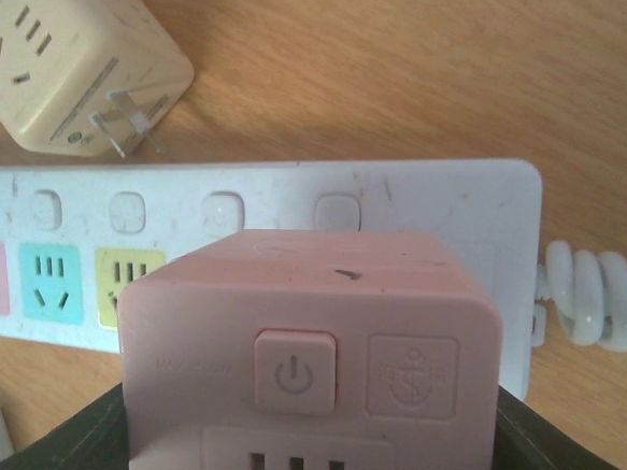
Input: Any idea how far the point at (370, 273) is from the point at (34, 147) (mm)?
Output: 136 mm
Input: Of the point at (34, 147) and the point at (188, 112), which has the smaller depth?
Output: the point at (34, 147)
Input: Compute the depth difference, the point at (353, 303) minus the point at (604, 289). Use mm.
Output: -59 mm
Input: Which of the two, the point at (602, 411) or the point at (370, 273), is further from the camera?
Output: the point at (602, 411)
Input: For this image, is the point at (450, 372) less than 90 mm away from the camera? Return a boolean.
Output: true
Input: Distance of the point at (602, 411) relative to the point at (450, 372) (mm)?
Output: 126 mm
